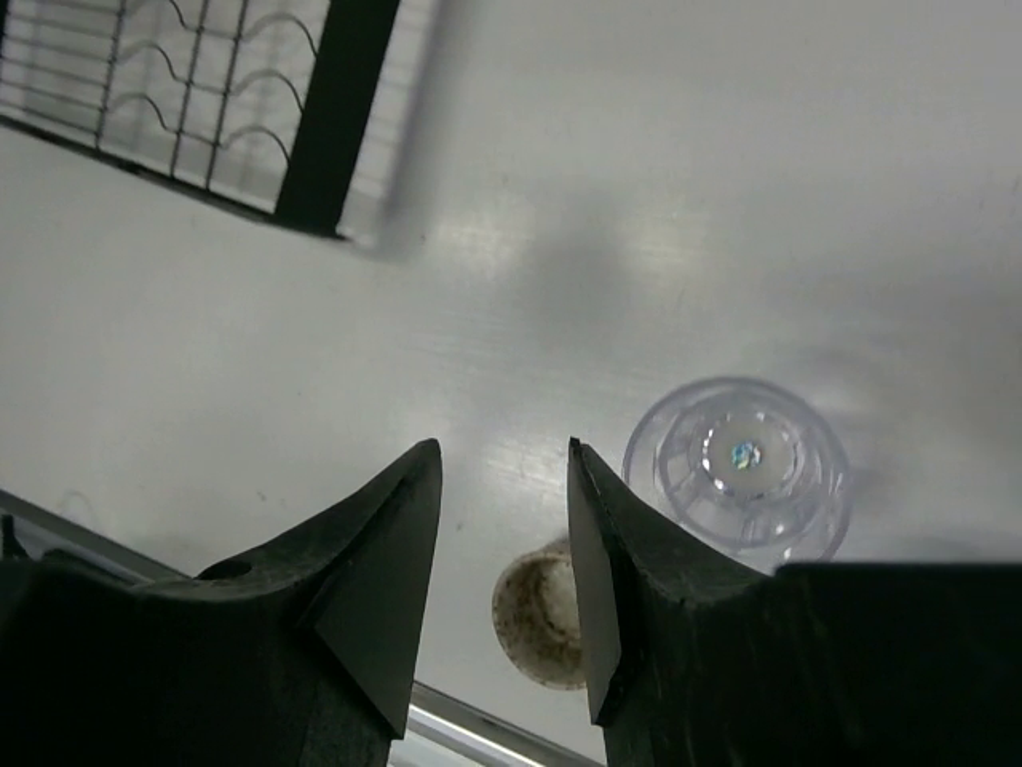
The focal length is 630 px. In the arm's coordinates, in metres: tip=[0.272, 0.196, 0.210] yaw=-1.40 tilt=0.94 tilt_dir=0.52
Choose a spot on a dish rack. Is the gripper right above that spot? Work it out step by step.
Dish rack: at (235, 103)
Spot straight below the gripper: (678, 409)
Gap right in the image ≈ -0.292 m
Gap up in the image ≈ 0.203 m
Image right, in the arm's axes = (cos(yaw), sin(yaw)) = (cos(-1.40), sin(-1.40)) = (0.170, -0.985)
Image up, in the arm's axes = (-sin(yaw), cos(yaw)) = (0.985, 0.170)
Move = gap right × image right + gap up × image up = -0.292 × (0.170, -0.985) + 0.203 × (0.985, 0.170) = (0.150, 0.322) m
Target = tip + move = (0.272, 0.196) + (0.150, 0.322) = (0.422, 0.518) m
Length of the move = √(0.150² + 0.322²) = 0.355 m
Lined up (within 0.02 m)? 0.355 ≥ 0.02, so no
